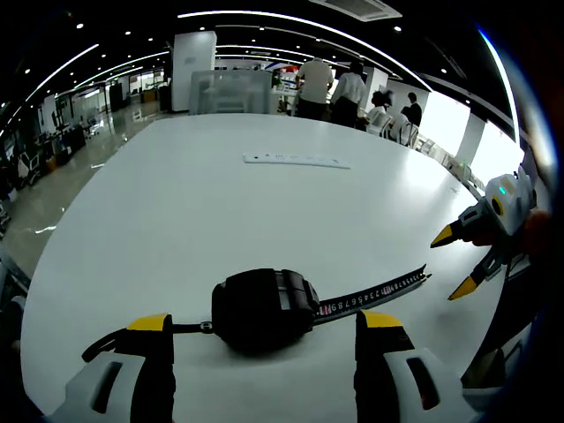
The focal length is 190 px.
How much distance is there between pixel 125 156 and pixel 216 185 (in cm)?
35.3

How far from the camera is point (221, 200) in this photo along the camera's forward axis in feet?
0.98

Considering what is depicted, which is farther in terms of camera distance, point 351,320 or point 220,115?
point 220,115

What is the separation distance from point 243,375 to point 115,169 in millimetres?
519

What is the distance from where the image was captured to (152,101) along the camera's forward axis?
3.93 metres

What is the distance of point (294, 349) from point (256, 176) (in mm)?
313

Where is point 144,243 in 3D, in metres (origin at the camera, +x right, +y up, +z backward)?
(-0.190, -0.041, -0.206)

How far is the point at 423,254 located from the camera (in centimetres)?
28.5

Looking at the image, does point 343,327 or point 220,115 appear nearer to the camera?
point 343,327

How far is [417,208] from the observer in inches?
16.36

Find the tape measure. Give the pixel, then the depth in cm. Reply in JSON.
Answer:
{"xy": [263, 309], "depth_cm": 10.5}

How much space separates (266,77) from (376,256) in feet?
3.51

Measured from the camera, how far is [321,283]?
0.703ft

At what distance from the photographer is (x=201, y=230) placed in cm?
24.5

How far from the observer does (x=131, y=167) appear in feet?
1.14

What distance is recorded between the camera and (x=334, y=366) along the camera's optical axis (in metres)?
0.14

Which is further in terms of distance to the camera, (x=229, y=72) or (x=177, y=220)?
(x=229, y=72)

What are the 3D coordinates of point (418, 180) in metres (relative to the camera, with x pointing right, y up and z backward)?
(0.553, 0.133, -0.605)
